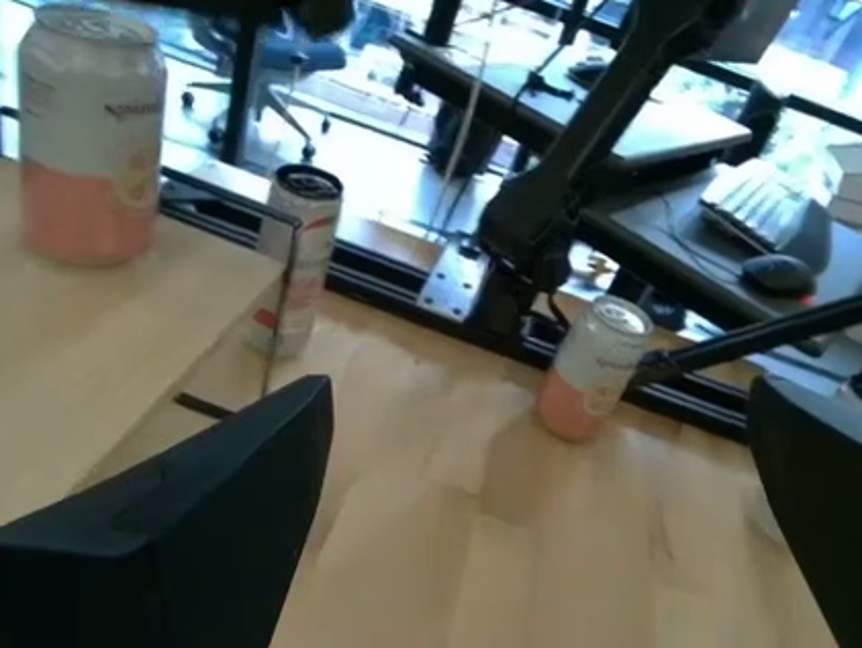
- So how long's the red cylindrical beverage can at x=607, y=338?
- About 133mm.
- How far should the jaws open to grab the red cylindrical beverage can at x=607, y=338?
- Just about 64mm.
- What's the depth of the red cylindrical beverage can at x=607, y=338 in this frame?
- 544mm.
